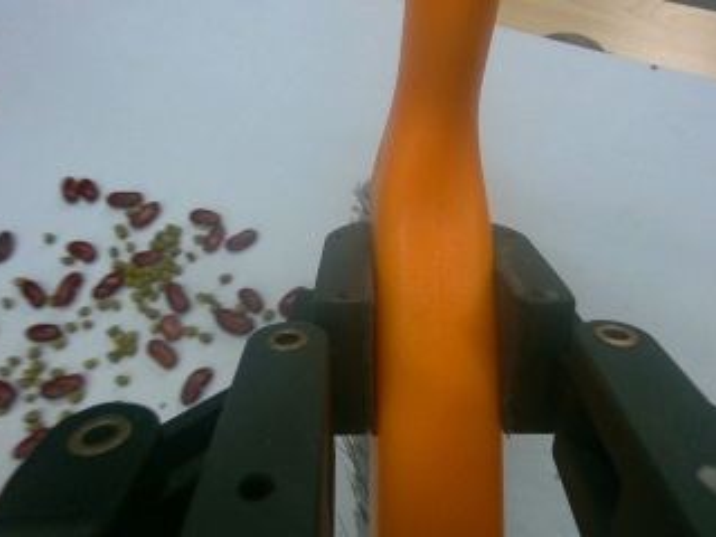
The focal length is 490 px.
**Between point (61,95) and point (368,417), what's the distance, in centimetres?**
30.6 centimetres

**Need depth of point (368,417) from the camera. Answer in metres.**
0.079 metres

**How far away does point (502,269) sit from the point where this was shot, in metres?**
0.080 metres

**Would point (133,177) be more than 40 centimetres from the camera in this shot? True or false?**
false

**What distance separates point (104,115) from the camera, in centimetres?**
28.3 centimetres

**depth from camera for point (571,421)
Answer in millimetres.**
73 millimetres

